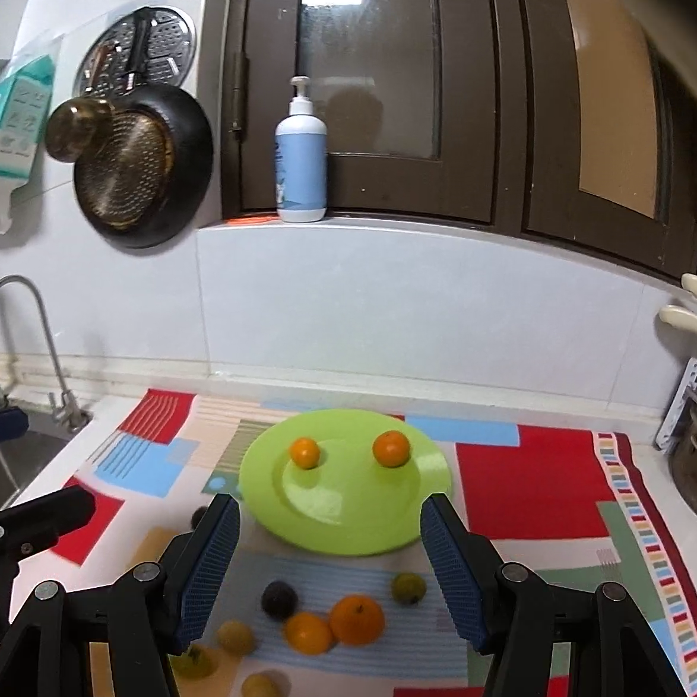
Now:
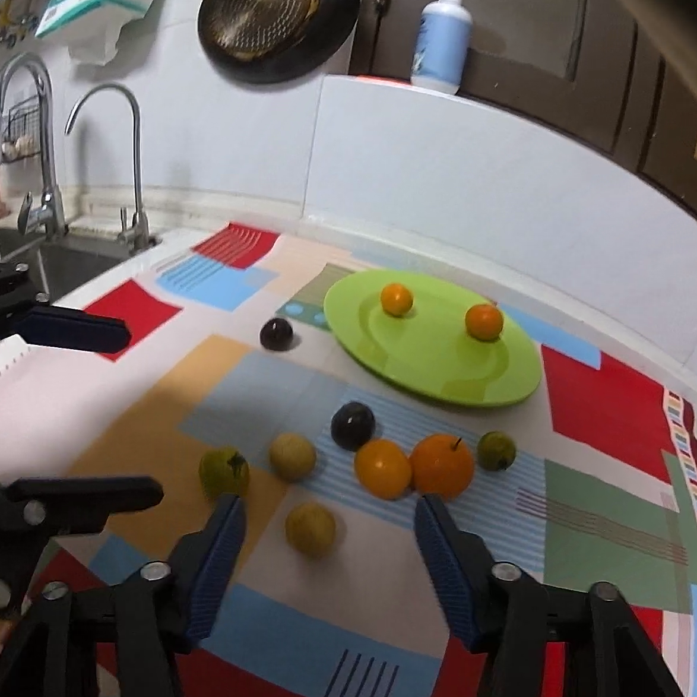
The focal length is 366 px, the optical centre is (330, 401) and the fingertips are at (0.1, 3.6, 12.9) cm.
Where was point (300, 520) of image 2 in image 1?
[252, 687]
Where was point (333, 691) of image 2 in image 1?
out of view
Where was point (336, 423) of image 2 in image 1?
[265, 601]
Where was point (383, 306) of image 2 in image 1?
[294, 463]
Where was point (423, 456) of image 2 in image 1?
[337, 621]
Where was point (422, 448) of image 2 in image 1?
[336, 614]
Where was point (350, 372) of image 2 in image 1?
[273, 544]
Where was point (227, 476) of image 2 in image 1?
[189, 665]
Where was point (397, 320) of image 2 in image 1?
[311, 472]
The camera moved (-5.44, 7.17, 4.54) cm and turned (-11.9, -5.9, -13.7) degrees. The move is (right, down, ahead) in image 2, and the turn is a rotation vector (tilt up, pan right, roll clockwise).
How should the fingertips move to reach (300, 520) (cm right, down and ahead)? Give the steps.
Match in image 1: (252, 687)
Lens distortion: too large to triangulate
Estimated depth ≈ 17.0 cm
Right of the camera ≈ -1.4 cm
Down from the camera ≈ 5.7 cm
From the fingertips = (right, down, depth) - fingertips = (-1.4, 5.7, 17.0) - (0.1, 3.6, 12.9) = (-1.5, 2.1, 4.1) cm
Would closing now pinch that exact spot? no
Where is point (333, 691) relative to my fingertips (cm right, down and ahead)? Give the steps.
Match in image 1: out of view, so can't triangulate
Estimated depth ≈ 12.7 cm
Right of the camera ≈ 0.1 cm
Down from the camera ≈ 13.1 cm
From the fingertips = (right, down, depth) - fingertips = (0.1, 13.1, 12.7) - (0.1, 3.6, 12.9) = (0.0, 9.5, -0.2) cm
Would closing now pinch that exact spot? no
